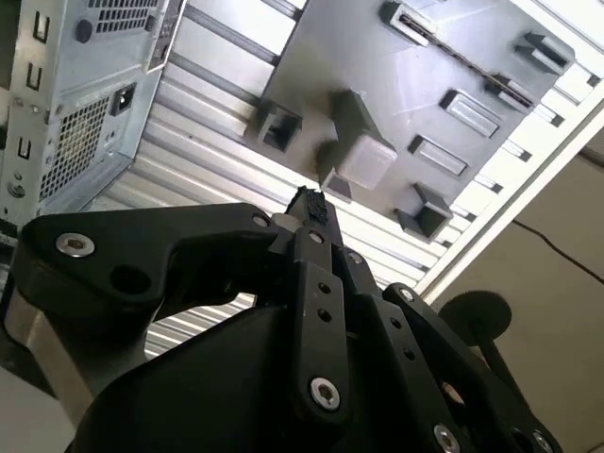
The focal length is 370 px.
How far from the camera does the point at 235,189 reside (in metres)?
0.38

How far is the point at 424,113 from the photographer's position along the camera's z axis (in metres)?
0.33

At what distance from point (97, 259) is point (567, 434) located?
9.257ft

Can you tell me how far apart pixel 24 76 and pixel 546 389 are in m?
2.39

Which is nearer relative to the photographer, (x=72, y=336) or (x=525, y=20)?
(x=72, y=336)

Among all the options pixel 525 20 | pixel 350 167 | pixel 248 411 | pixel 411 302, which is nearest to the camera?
pixel 248 411

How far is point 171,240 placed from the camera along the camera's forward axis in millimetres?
84

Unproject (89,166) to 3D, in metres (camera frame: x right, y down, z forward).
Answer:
(-0.168, -0.047, 0.294)

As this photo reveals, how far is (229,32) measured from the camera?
308mm

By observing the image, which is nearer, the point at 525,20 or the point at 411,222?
the point at 525,20

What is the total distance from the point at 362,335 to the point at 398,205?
30.7cm

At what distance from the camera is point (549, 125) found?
345mm

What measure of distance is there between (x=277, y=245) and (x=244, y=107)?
0.848 feet

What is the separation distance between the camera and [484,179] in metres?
0.38

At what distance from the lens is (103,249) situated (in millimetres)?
72

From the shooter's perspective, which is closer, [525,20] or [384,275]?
[525,20]

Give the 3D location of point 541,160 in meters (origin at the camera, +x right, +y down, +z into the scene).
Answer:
(0.237, -0.064, 0.366)

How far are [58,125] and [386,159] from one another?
0.17m

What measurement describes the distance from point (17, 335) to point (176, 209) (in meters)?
0.04

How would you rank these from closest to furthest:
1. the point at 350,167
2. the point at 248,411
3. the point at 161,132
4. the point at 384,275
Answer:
1. the point at 248,411
2. the point at 350,167
3. the point at 161,132
4. the point at 384,275

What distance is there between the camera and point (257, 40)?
0.31m

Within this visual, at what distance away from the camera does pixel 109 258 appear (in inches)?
2.79

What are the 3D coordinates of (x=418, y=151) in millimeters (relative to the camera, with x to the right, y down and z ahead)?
(108, -68, 343)
